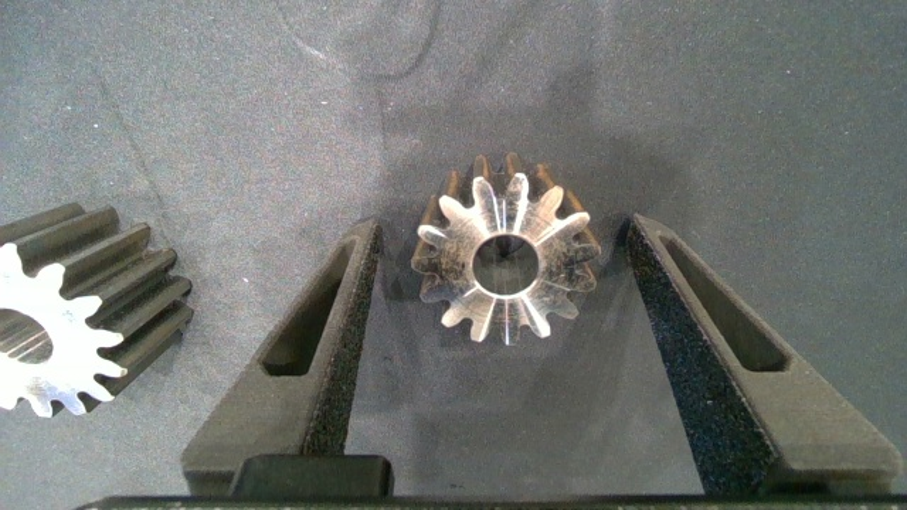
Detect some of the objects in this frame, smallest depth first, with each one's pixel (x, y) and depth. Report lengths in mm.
metal gear: [85, 308], 105 mm
metal gear: [509, 251], 117 mm

